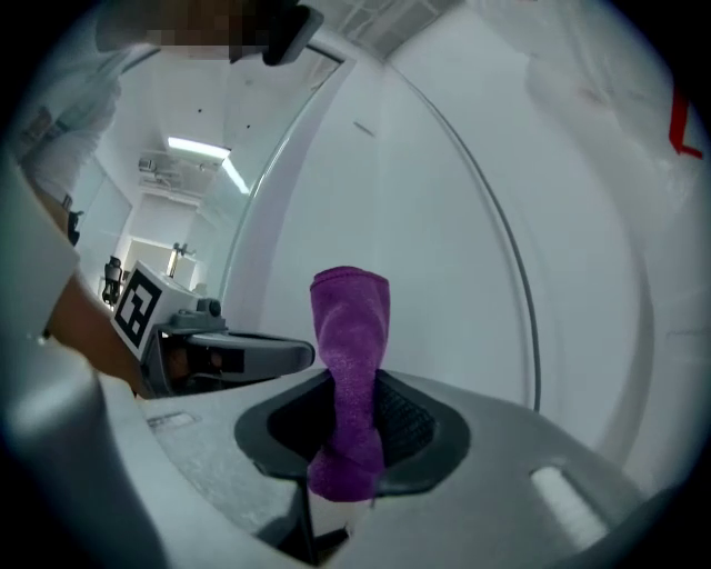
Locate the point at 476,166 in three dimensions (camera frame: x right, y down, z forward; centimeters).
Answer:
(20.1, -19.5, 21.2)

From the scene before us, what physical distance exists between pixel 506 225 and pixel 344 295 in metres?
0.228

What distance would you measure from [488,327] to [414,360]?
12.8 centimetres

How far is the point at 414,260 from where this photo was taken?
0.991 ft

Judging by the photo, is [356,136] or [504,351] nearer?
[504,351]

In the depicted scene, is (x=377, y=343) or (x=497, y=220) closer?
(x=377, y=343)

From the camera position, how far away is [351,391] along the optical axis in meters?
0.091

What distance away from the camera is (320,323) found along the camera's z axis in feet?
0.382

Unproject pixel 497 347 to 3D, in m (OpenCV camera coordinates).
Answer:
(0.167, 0.077, 0.156)

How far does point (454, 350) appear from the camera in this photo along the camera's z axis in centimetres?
20.2

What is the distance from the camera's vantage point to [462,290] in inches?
8.37

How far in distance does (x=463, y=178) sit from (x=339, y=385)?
1.117ft

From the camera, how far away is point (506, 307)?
158 millimetres

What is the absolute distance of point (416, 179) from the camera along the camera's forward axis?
0.330 meters

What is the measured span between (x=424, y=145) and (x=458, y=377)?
0.475 metres

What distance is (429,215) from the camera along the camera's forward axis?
0.950 ft

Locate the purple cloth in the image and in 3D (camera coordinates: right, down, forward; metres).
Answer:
(351,333), at (-0.003, 0.034, 0.106)

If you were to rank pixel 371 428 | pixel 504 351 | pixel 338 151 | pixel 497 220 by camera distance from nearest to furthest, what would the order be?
pixel 371 428
pixel 504 351
pixel 497 220
pixel 338 151
